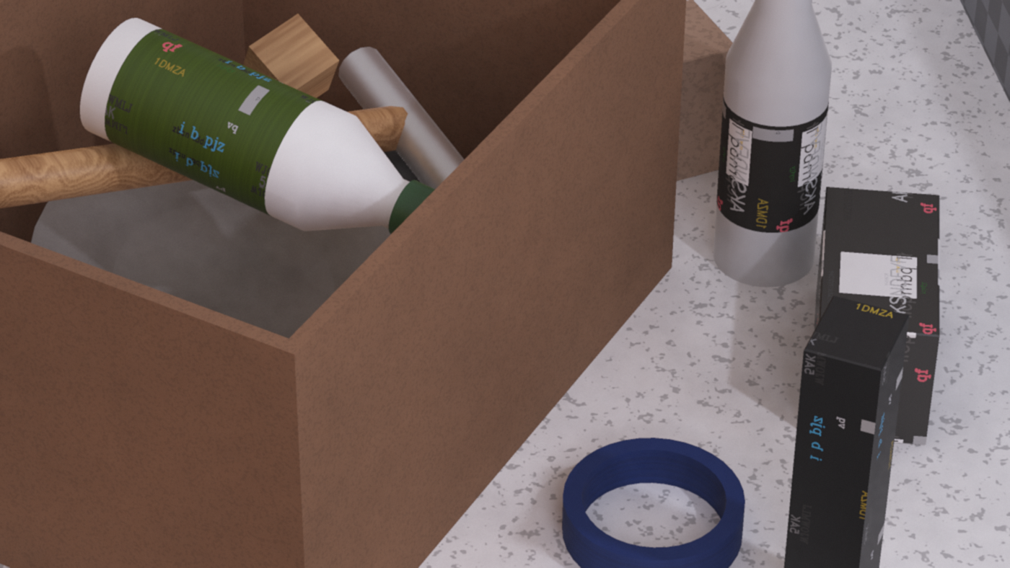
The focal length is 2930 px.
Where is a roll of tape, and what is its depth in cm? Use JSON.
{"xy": [655, 468], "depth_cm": 157.8}
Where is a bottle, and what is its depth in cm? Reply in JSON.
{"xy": [242, 133], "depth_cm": 147.3}
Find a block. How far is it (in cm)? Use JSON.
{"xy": [294, 58], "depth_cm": 156.6}
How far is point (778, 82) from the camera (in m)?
1.633
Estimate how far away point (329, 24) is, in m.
1.754
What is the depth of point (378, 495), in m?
1.456
